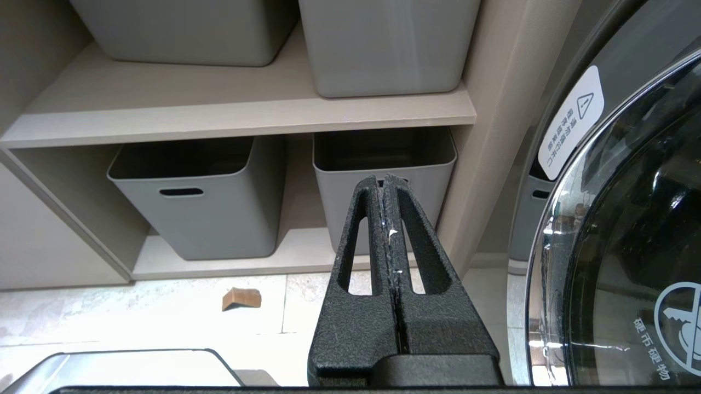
The camera is separated from the washing machine door @ (630,230) by 26 cm.
From where the picture was taken, the point at (317,149) is about 68 cm away.
Measured from the camera, the point at (102,134) is 54 cm away.
Between the washing machine door @ (630,230) and the point at (668,172), the distance is 5 cm.
The picture puts the point at (103,201) at a depth of 75 cm.
